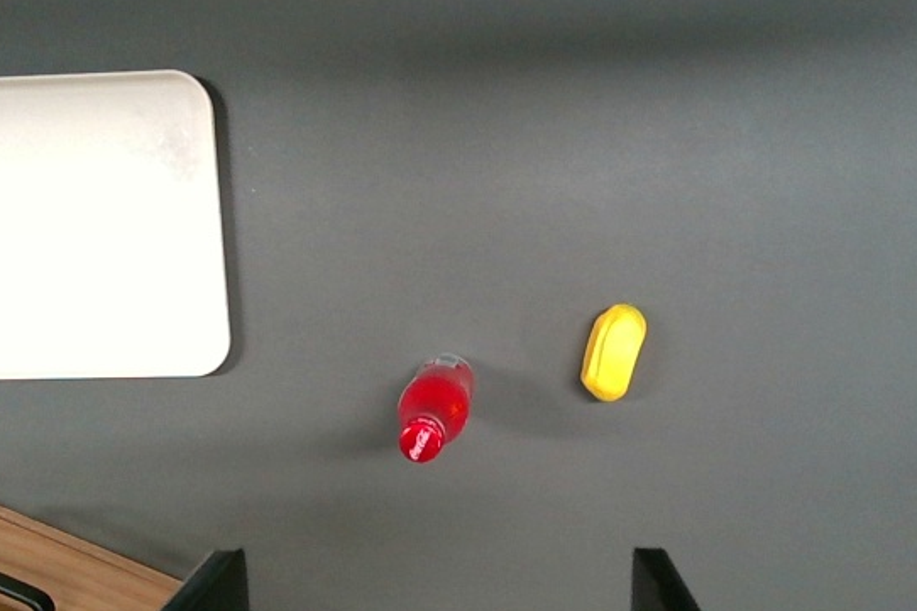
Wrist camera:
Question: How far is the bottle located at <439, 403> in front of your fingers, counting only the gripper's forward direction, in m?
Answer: 0.314m.

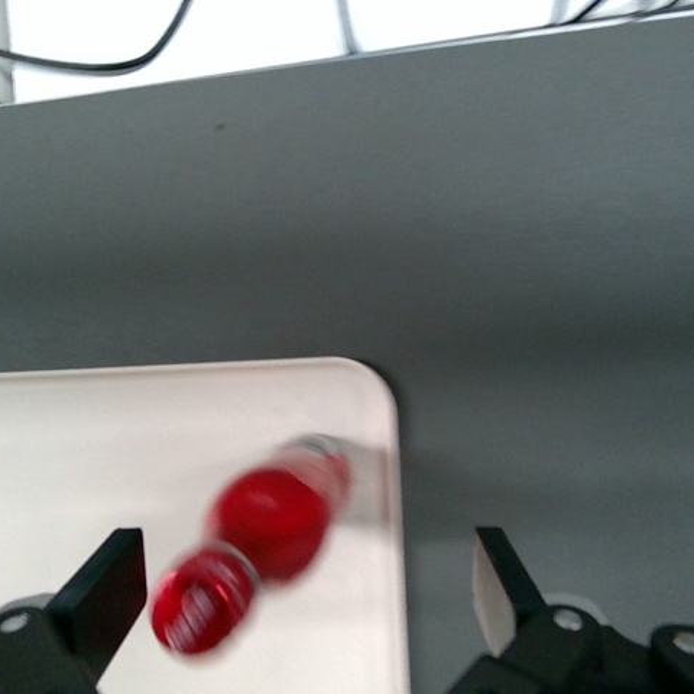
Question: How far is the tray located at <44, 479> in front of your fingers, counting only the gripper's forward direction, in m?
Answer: 0.192m.

